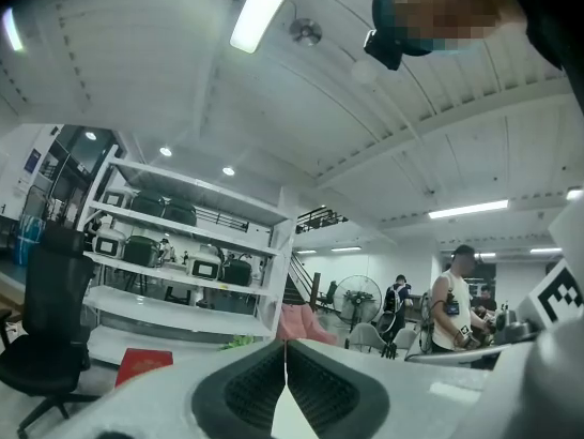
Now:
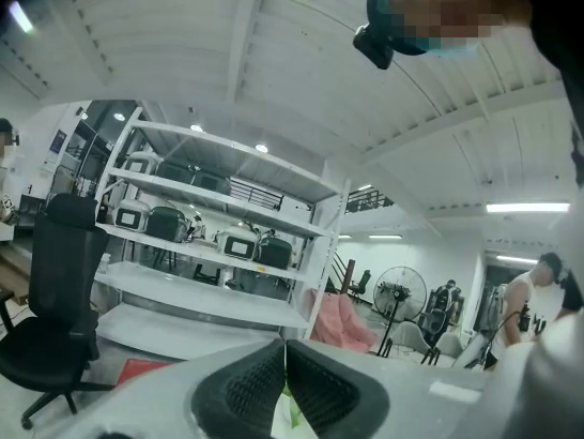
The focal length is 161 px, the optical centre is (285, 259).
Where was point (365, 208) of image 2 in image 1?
[326, 224]
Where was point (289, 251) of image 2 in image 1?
[249, 270]
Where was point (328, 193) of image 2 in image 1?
[282, 218]
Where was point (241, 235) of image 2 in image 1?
[206, 258]
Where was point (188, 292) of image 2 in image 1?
[163, 312]
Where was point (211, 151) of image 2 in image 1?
[178, 186]
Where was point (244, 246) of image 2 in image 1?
[209, 268]
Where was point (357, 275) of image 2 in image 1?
[324, 287]
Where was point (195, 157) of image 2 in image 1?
[164, 190]
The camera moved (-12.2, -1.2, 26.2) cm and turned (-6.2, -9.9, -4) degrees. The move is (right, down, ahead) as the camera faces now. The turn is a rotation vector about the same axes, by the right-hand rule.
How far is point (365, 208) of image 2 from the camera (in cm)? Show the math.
Same point in image 1: (326, 224)
Lens distortion: too large to triangulate
Depth by eye: about 557.7 cm
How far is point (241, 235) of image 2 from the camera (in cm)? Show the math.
Same point in image 1: (206, 258)
Lens distortion: small
With the camera's turn undone = (206, 258) rotated by (6.2, 9.9, 4) degrees = (238, 237)
Shift in x = 238 - 241 = -3 px, too small to triangulate
Depth by eye: about 127.7 cm
